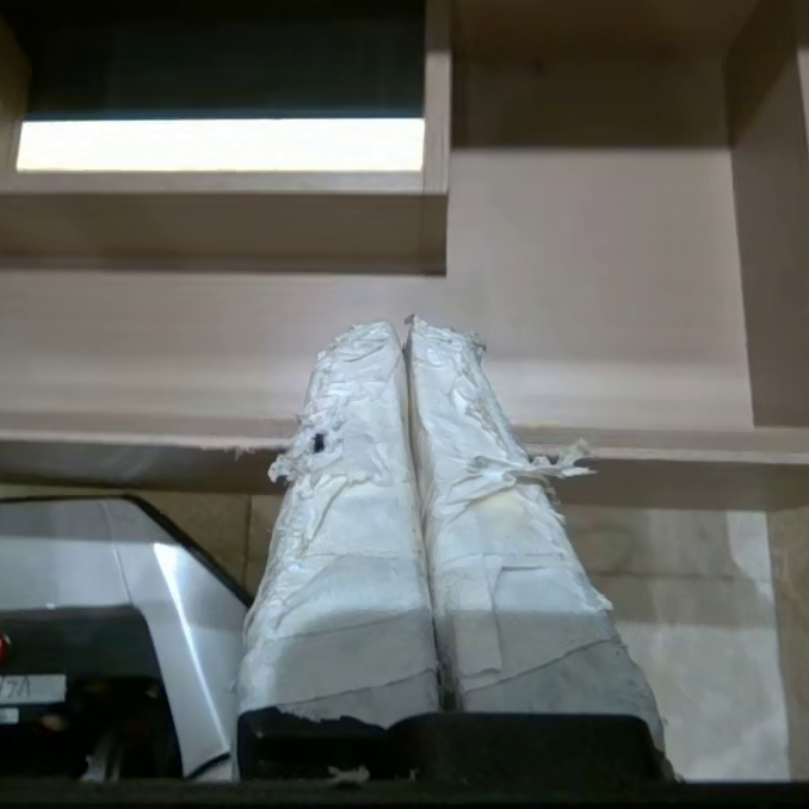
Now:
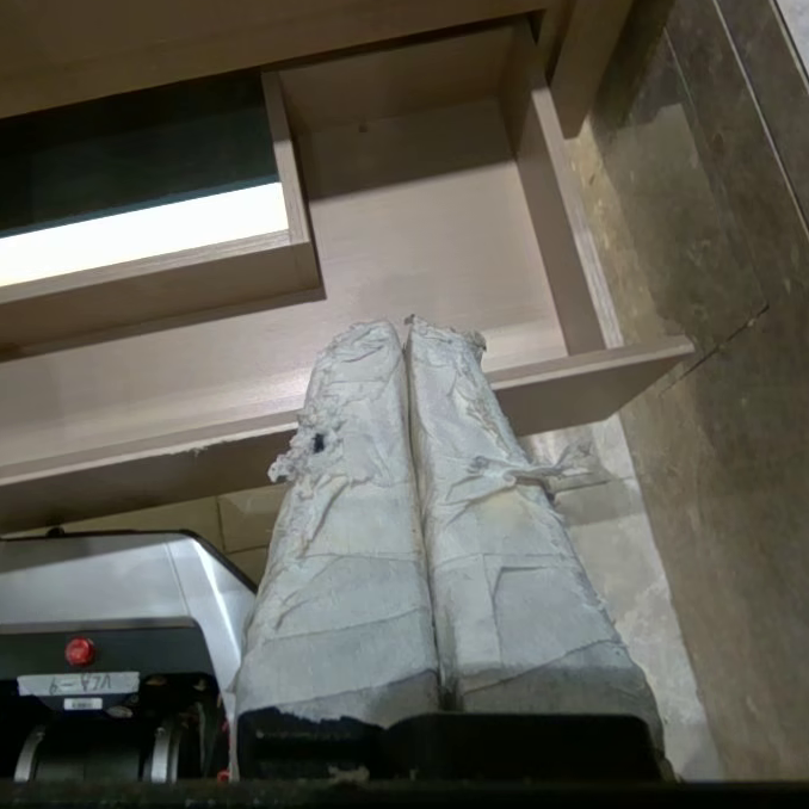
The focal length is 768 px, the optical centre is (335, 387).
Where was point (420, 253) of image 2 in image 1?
[581, 243]
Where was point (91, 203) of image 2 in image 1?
[175, 99]
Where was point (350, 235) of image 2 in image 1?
[496, 201]
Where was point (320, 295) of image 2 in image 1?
[438, 270]
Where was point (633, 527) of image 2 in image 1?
[755, 644]
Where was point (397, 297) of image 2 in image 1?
[538, 294]
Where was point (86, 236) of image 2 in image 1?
[161, 139]
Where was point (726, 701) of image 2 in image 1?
out of view
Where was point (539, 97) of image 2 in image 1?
[807, 58]
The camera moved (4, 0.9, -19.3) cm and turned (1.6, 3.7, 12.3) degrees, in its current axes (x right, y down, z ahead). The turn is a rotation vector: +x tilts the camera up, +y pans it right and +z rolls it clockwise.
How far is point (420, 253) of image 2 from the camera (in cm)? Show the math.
Match in image 1: (581, 243)
Lens distortion: small
Without the rotation = (581, 243) rotated by (-1.6, -3.7, -12.3) degrees = (494, 225)
Disparity in x = 494 - 420 = 74 px
Pixels from centre = 494 - 335 = 159 px
Depth = (focal length × move right - pixels from centre × move ahead) / disparity = (768 × 4 - 159 × (-19.3)) / 74 = (3072 - (-3068.7)) / 74 = 6140.7 / 74 = 83.0 cm
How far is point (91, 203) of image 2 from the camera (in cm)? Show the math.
Match in image 1: (175, 99)
Lens distortion: small
Without the rotation = (175, 99) rotated by (-1.6, -3.7, -12.3) degrees = (68, 164)
Disparity in y = 164 - 203 = -39 px
Pixels from centre = 164 - 387 = -223 px
Depth = (focal length × move down - pixels from centre × move ahead) / disparity = (768 × 0.9 - (-223) × (-19.3)) / (-39) = (691.2 - 4303.9) / (-39) = -3612.7 / (-39) = 92.6 cm
